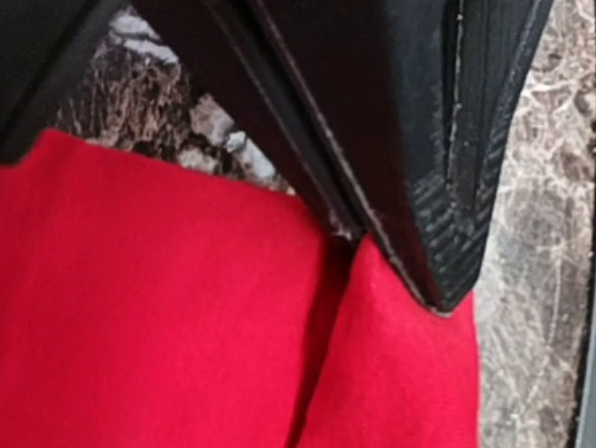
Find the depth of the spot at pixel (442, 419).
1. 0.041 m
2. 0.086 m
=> 2
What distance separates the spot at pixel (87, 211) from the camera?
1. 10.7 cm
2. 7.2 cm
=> 1
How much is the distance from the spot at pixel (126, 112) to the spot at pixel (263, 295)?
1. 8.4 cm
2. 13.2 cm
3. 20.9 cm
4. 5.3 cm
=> 4
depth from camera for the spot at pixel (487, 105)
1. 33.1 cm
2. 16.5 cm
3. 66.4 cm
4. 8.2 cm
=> 4
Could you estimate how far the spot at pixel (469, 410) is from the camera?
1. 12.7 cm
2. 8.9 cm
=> 2
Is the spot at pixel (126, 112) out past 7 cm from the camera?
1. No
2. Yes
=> 2
